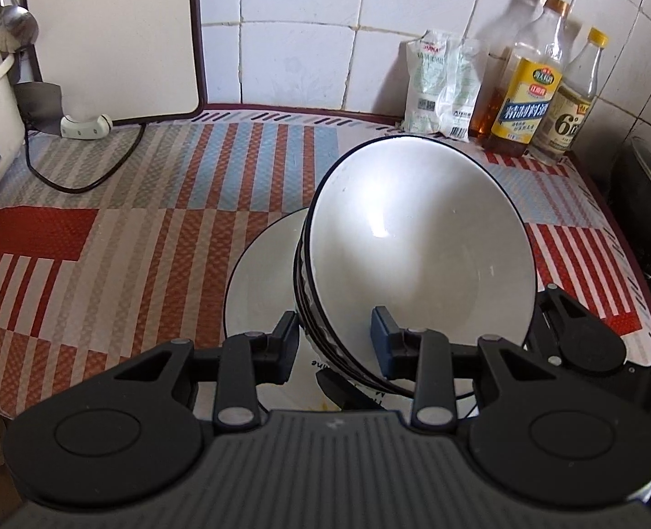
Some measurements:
Range to the point at column 496, row 137 in centimeters? No need to be exact. Say it as you would aloud.
Forty-three centimetres
Tell me the distance from the viewpoint to the point at column 175, row 80. In centimeters, please. No need to be exact. Say it as you would aloud.
Thirty-six centimetres
What depth would a depth sensor at the camera report for the point at column 266, row 345 in centimeters? No need to be exact. Say it as you would aloud.
Eleven centimetres
Hey, which is nearer the camera, the cutting board located at column 116, row 31 or the white bowl located at column 421, row 249?
The white bowl
Along the viewing direction, how far away is the white plate located at column 261, row 286 in centimeters? No need to be exact. Say it as you would aloud.
Twenty-four centimetres
Verify: the point at column 194, row 265 has smaller depth from the camera than the point at column 391, row 20.
Yes
Tell me how far it is between the point at column 496, row 137 and the cutting board located at column 116, row 31. In centimeters, please. No need to be exact. Say it as you would aloud.
Fifty-four centimetres
